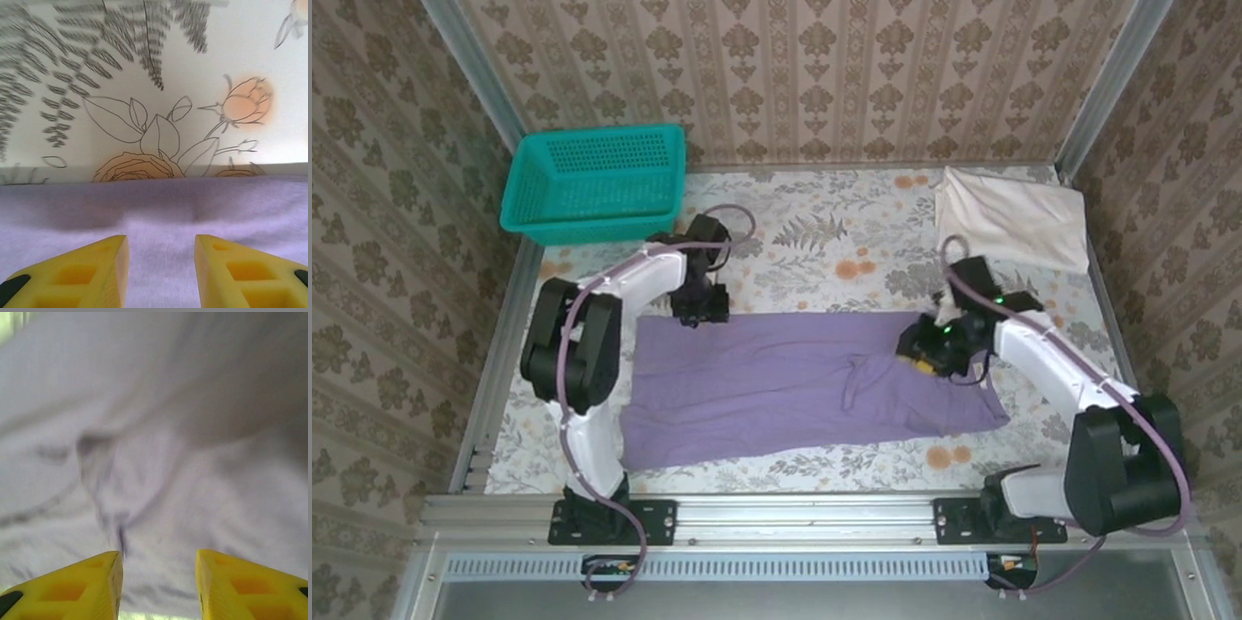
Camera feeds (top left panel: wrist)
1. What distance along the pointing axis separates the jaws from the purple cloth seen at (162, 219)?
0.5 in
